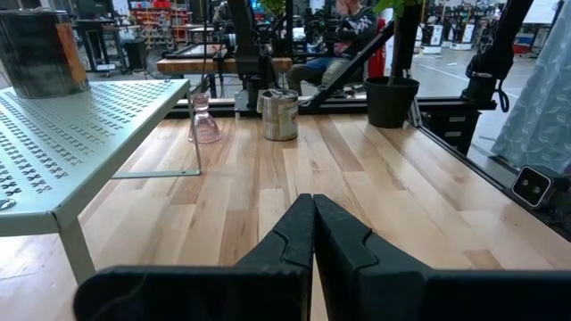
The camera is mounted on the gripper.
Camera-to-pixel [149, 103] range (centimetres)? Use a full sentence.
Pixel [149, 103] is at a depth of 30.9 cm.
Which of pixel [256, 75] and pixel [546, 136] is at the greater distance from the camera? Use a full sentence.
Measured from the camera, the farther of pixel [256, 75] and pixel [546, 136] is pixel [546, 136].
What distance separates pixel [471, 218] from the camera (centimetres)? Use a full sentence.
Relative to the camera, pixel [471, 218] sits at a depth of 36.5 cm.
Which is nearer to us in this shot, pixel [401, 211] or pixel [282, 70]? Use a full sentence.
Of pixel [401, 211] and pixel [282, 70], the shallower in depth is pixel [401, 211].
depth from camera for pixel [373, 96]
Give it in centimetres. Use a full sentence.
Pixel [373, 96] appears at a camera distance of 64.4 cm.
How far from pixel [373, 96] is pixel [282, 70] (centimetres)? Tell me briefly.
Straight-line distance, pixel [282, 70] to pixel [373, 96]: 106.9 cm.
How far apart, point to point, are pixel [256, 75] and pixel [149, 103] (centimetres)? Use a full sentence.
Pixel [149, 103] lies at a distance from pixel [256, 75] of about 42.2 cm.
